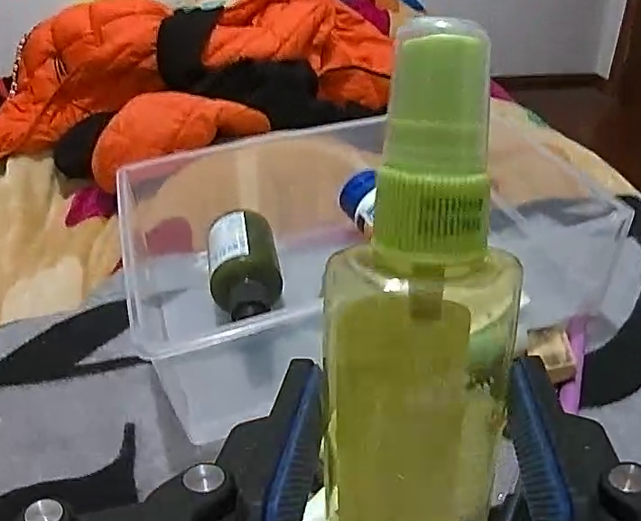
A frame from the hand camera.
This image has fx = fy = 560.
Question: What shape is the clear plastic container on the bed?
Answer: A rectangular open box

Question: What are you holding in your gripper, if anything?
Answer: I am holding a spray bottle with a green cap.

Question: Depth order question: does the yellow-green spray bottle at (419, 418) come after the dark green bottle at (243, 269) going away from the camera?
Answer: No.

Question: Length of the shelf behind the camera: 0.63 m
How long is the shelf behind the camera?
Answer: The shelf behind the camera is 0.63 m long.

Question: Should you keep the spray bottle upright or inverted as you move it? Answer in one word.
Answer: Upright

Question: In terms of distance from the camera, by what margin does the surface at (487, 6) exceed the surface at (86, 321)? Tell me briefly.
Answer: About 67.1 inches.

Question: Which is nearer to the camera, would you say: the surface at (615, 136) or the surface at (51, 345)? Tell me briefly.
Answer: It's the surface at (51, 345).

